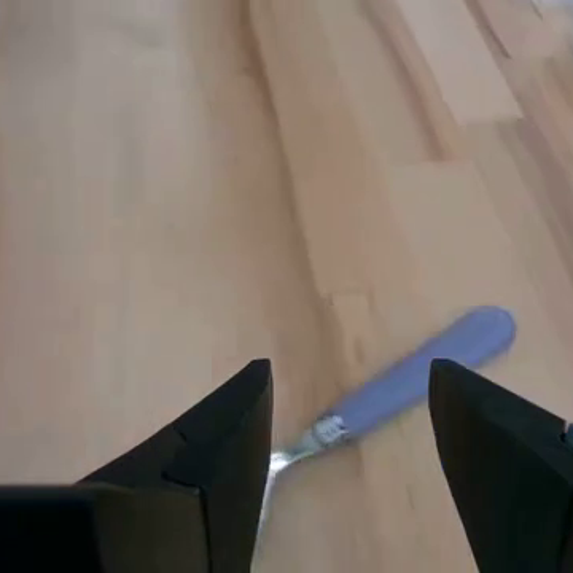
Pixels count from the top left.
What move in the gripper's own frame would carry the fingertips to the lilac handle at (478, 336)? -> right by 5.6 cm, down by 3.3 cm, forward by 8.8 cm
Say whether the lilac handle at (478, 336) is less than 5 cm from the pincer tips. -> no
